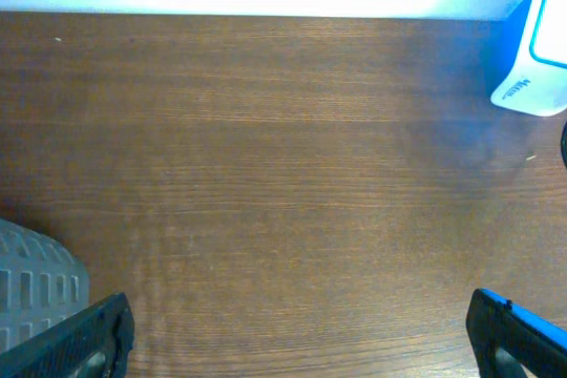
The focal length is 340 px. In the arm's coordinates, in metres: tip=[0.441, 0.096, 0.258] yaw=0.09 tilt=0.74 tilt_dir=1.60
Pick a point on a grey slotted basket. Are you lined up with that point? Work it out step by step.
Grey slotted basket: pixel (26, 278)
Spot straight below the gripper: (285, 293)
Gap right in the image ≈ -0.180 m
Gap up in the image ≈ 0.009 m
Image right, in the arm's axes = (cos(yaw), sin(yaw)) = (cos(0.09), sin(0.09)) = (0.996, 0.090)
Image up, in the arm's axes = (-sin(yaw), cos(yaw)) = (-0.090, 0.996)
Move = gap right · image right + gap up · image up = -0.180 · (0.996, 0.090) + 0.009 · (-0.090, 0.996) = (-0.180, -0.007) m
New position = tip + move = (0.441, 0.096) + (-0.180, -0.007) = (0.261, 0.089) m
Length of the move = √((-0.180)² + (-0.007)²) = 0.180 m
Lined up (within 0.02 m)? 0.180 ≥ 0.02, so no
